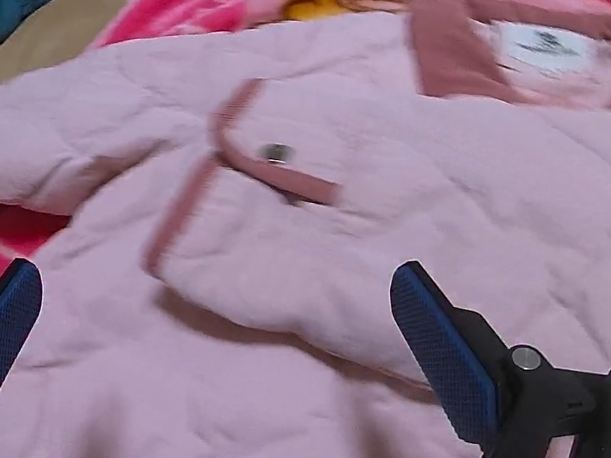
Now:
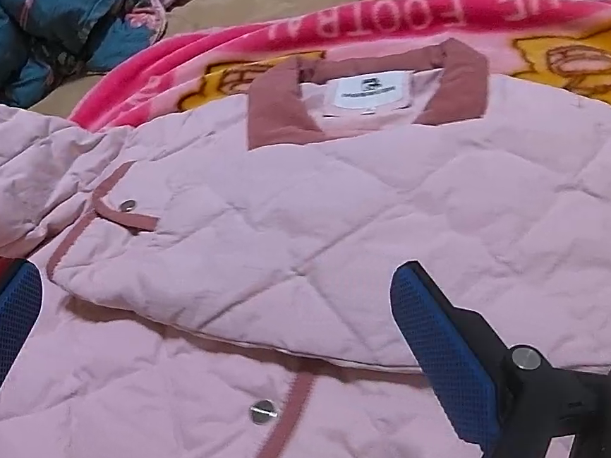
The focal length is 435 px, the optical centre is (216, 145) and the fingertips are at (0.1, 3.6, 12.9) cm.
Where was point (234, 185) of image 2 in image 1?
[450, 150]
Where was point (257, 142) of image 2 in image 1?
[439, 84]
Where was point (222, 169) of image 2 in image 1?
[415, 120]
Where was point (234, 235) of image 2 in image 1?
[477, 235]
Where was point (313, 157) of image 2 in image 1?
[546, 131]
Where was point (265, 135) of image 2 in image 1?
[445, 77]
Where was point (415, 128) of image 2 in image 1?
out of view
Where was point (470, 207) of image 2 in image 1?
out of view
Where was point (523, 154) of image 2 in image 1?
out of view
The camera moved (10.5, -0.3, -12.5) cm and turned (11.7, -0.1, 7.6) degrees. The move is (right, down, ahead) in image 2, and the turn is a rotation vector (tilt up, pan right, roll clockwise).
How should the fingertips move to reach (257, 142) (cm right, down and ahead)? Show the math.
Match in image 1: (439, 84)
Lens distortion: too large to triangulate
Estimated depth ≈ 39.1 cm
Right of the camera = (x - centre x) × depth / focal length = (257 - 216) × 39.1 / 435 = 3.7 cm
Down from the camera = (y - centre y) × depth / focal length = (142 - 145) × 39.1 / 435 = -0.3 cm
From the fingertips = (right, down, depth) - fingertips = (3.7, -0.3, 39.1) - (0.1, 3.6, 12.9) = (3.6, -3.9, 26.2) cm
If I closed now, would that point be between the fingertips? no
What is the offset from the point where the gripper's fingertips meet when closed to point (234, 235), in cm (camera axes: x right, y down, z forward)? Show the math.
Match in image 1: (477, 235)
Lens distortion: too large to triangulate
Estimated depth ≈ 27.5 cm
Right of the camera = (x - centre x) × depth / focal length = (234 - 216) × 27.5 / 435 = 1.1 cm
Down from the camera = (y - centre y) × depth / focal length = (235 - 145) × 27.5 / 435 = 5.7 cm
From the fingertips = (right, down, depth) - fingertips = (1.1, 5.7, 27.5) - (0.1, 3.6, 12.9) = (1.0, 2.1, 14.6) cm
If I closed now, would that point be between the fingertips? no
